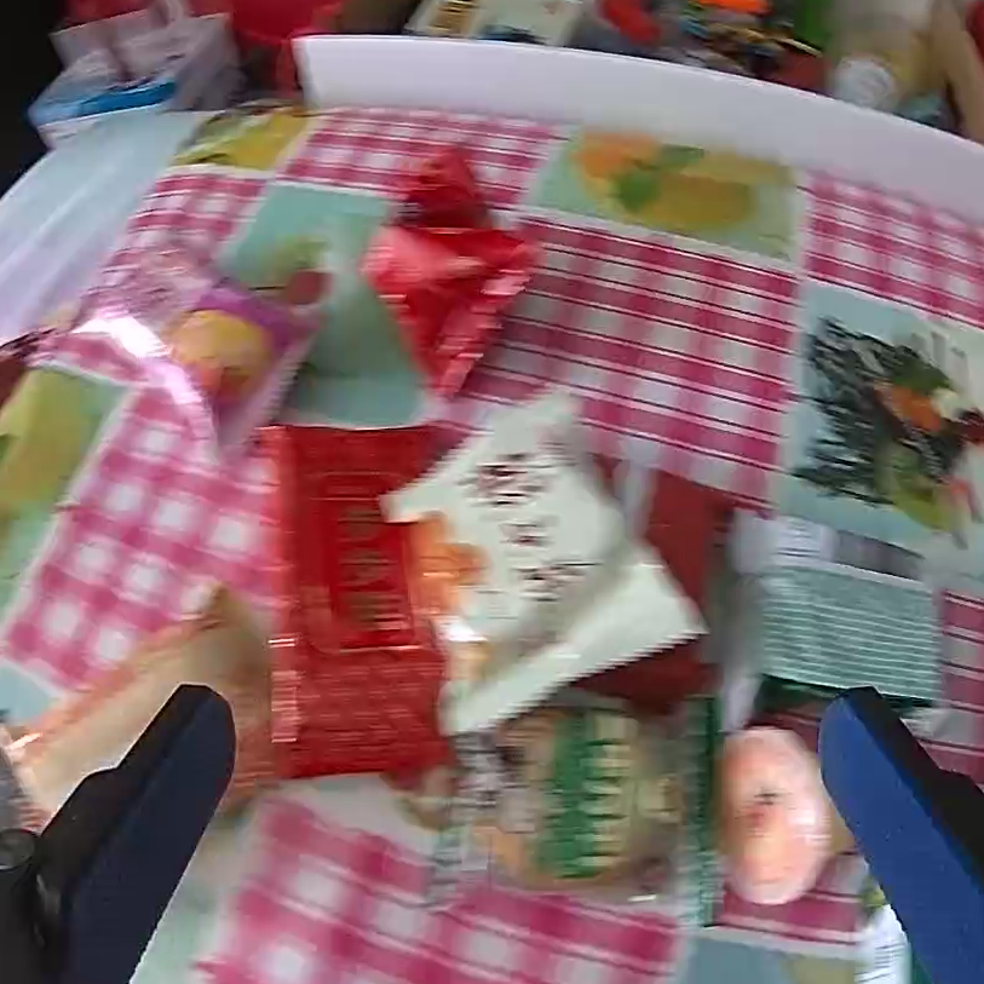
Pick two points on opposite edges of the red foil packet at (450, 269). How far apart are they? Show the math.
Physical span ≈ 4.9 cm
Edges: (393, 313), (505, 227)
Apparent span = √((505 − 393)² + (313 − 227)²) = 141 px
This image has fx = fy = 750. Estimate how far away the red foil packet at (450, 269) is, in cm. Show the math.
Distance = focal length × physical span / apparent span = 750 × 4.9 / 141 = 26.1 cm
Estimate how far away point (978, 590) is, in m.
0.23
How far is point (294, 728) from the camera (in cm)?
18.7
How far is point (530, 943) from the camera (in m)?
0.18
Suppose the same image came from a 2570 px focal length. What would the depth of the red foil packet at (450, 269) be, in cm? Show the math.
Distance = focal length × physical span / apparent span = 2570 × 4.9 / 141 = 89.3 cm
